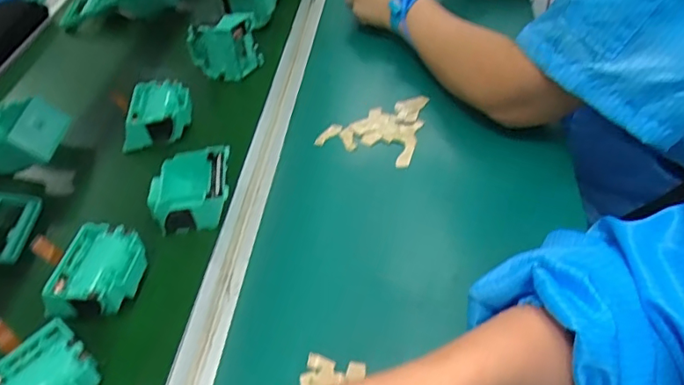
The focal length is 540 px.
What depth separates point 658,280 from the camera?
0.34 m

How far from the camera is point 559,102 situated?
0.51 metres

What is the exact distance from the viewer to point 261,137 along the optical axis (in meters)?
0.58

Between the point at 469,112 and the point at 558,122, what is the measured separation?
92mm

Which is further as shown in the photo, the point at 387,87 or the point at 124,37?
the point at 124,37

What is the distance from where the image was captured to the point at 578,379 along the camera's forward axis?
308 millimetres

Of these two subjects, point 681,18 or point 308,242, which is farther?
point 308,242

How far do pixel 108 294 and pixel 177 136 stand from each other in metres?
0.23

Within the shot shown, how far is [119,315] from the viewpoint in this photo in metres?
0.46

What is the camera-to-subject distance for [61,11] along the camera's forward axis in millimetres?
859

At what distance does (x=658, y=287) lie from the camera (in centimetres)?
33.3

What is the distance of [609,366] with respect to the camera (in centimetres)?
29.7

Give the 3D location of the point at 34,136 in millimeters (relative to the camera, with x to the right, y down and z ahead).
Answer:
(-338, -61, 589)

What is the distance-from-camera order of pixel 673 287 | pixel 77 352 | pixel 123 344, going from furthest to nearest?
pixel 123 344, pixel 77 352, pixel 673 287

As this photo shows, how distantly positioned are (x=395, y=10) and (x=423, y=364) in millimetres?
469

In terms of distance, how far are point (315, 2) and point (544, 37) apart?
1.341 feet

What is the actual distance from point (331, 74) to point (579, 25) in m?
0.35

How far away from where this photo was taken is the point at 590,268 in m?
0.35

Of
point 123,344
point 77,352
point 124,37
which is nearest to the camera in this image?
point 77,352

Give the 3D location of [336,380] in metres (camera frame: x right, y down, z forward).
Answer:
(-0.004, 0.141, 0.402)

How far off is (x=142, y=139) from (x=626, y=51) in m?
0.49

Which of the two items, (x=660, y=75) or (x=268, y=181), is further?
(x=268, y=181)

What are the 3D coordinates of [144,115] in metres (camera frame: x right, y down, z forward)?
(-0.219, -0.085, 0.594)
